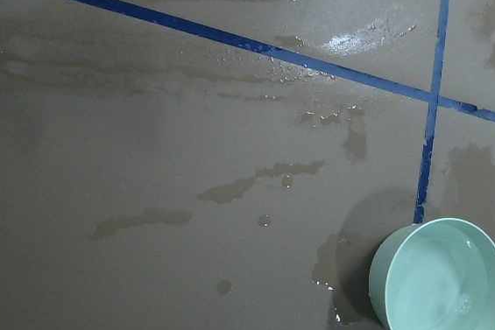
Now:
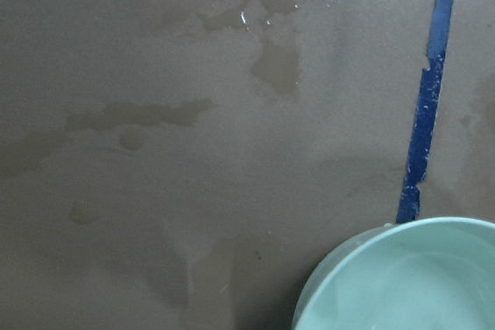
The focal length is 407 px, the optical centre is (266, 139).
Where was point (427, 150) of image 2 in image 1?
[426, 187]
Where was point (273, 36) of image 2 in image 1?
[353, 127]
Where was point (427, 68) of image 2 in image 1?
[425, 144]
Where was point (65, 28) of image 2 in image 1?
[254, 123]
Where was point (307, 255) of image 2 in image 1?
[371, 241]
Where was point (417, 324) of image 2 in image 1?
[426, 275]
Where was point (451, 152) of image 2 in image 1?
[437, 187]
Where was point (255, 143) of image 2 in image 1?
[346, 183]
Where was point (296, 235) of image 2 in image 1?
[366, 231]
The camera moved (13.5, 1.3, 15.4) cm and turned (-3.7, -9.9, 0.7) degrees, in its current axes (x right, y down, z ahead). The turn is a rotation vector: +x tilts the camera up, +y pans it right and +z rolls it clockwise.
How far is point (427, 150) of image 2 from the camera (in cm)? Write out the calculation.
Same point in image 1: (426, 187)
Lens distortion: small
Corrected for the turn = (426, 187) rotated by (3.7, 9.9, -0.7) degrees = (513, 161)
Shift in x = 513 - 427 = 86 px
Pixels from centre = 513 - 266 = 247 px
Depth = (focal length * move right - pixels from centre * move ahead) / shift = (407 * 13.5 - 247 * 15.4) / 86 = (5494.5 - 3803.8) / 86 = 1690.7 / 86 = 19.7 cm
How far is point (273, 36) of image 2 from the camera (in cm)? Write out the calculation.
Same point in image 1: (353, 127)
Lens distortion: small
Corrected for the turn = (353, 127) rotated by (3.7, 9.9, -0.7) degrees = (430, 98)
Shift in x = 430 - 273 = 157 px
Pixels from centre = 430 - 266 = 164 px
Depth = (focal length * move right - pixels from centre * move ahead) / shift = (407 * 13.5 - 164 * 15.4) / 157 = (5494.5 - 2525.6) / 157 = 2968.9 / 157 = 18.9 cm
